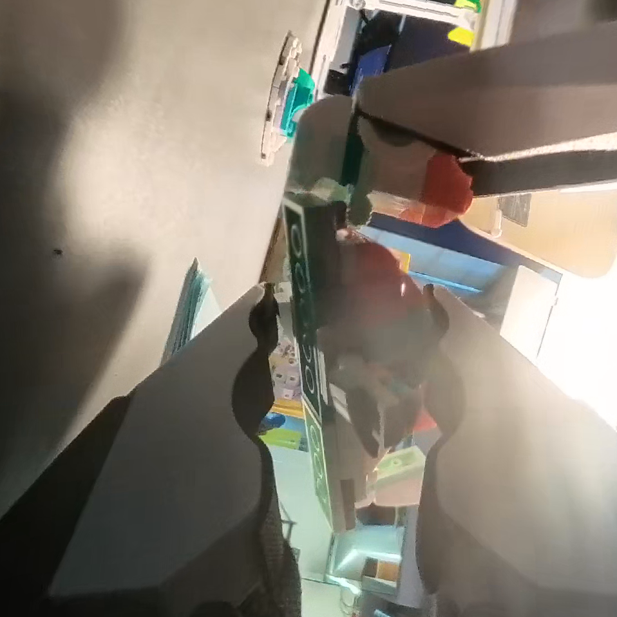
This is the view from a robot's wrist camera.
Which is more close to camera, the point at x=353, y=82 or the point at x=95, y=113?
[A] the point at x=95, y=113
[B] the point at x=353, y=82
[A] the point at x=95, y=113

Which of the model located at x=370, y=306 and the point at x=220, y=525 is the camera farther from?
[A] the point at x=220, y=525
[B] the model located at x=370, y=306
[B] the model located at x=370, y=306

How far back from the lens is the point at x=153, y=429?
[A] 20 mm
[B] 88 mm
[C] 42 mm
[B] 88 mm

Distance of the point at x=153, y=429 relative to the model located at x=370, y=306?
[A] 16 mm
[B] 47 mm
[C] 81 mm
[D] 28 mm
[B] 47 mm

